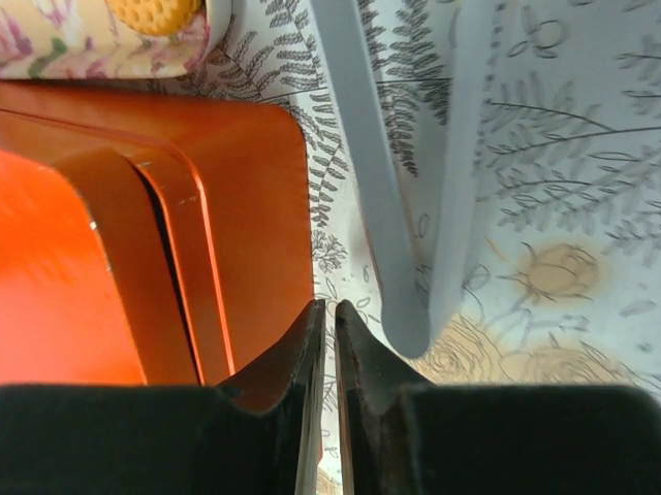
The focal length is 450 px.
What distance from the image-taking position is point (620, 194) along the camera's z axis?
11.3 cm

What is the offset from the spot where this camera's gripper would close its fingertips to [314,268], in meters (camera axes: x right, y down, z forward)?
(-0.006, -0.011, 0.034)

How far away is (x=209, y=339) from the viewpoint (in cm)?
14.2

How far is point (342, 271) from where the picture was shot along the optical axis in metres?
0.175

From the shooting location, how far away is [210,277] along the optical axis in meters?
0.135

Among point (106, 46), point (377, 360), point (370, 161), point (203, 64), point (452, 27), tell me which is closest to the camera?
point (377, 360)

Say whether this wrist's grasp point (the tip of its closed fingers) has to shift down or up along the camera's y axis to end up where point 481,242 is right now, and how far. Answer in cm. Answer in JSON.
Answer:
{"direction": "up", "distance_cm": 2.1}

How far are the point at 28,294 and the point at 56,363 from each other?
0.120ft

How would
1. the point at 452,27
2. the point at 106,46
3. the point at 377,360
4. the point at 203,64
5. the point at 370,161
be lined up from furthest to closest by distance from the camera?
the point at 106,46
the point at 203,64
the point at 370,161
the point at 452,27
the point at 377,360

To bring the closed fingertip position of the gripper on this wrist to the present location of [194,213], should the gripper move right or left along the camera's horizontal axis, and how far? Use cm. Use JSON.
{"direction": "left", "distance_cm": 3.7}

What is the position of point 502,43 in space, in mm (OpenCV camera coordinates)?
(44, -52, 113)

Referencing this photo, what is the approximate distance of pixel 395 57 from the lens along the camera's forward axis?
129 millimetres

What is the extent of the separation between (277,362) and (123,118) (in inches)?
4.16

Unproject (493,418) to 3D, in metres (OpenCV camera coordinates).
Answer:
(0.012, 0.012, 0.032)

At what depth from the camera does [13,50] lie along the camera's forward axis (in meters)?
0.227

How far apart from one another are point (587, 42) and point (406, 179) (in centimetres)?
6.0

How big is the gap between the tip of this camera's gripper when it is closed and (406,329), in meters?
0.027

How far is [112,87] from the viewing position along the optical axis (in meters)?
0.198

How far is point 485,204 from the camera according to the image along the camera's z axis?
133mm

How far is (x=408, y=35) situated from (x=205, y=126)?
6.5cm

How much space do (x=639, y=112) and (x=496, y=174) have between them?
1.43 inches

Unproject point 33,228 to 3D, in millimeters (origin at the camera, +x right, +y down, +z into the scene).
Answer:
(-84, -5, 126)

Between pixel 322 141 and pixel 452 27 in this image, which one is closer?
pixel 452 27

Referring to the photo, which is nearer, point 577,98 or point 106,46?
point 577,98

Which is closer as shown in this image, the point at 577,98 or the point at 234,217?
the point at 577,98

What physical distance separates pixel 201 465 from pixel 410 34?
12.1 cm

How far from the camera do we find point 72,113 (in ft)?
0.500
